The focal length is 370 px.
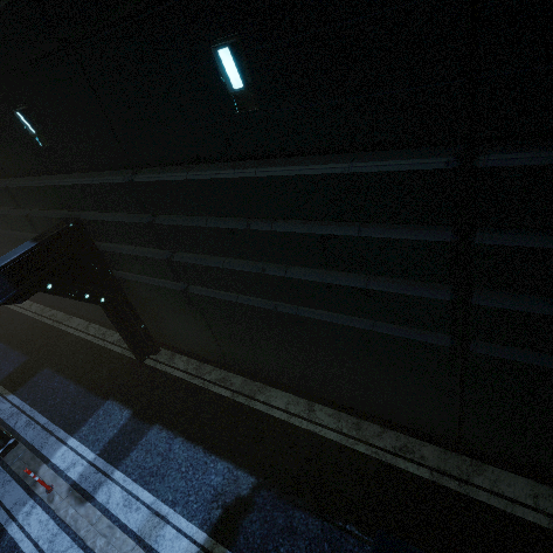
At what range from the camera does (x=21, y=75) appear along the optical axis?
24.4 ft

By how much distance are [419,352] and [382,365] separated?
115 cm

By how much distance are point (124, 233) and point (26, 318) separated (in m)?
11.1

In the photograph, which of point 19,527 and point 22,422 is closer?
point 19,527

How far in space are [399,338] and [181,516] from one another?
19.1ft

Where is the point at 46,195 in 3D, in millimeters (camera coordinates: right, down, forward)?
(-6077, -2118, 9692)

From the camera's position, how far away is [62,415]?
35.6 feet

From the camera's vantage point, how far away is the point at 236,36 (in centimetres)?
470

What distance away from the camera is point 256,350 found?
367 inches

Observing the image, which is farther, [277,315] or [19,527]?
[19,527]

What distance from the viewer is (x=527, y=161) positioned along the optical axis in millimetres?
3793

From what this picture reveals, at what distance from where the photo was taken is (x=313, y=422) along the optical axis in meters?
8.65

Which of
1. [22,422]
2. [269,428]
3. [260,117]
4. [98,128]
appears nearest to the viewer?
[260,117]

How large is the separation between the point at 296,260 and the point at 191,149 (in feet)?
8.44

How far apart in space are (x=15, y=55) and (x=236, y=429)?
354 inches

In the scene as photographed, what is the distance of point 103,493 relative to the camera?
27.9 ft

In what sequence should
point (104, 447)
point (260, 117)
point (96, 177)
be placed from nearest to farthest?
point (260, 117) → point (96, 177) → point (104, 447)

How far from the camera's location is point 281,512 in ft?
23.8

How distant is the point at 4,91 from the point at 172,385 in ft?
27.1

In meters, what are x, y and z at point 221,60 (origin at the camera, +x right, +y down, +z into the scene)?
(-0.71, -2.78, 4.85)

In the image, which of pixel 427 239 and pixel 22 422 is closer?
pixel 427 239

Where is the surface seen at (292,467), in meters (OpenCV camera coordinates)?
(0.35, 4.07, 7.92)

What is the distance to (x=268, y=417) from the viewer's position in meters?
9.05
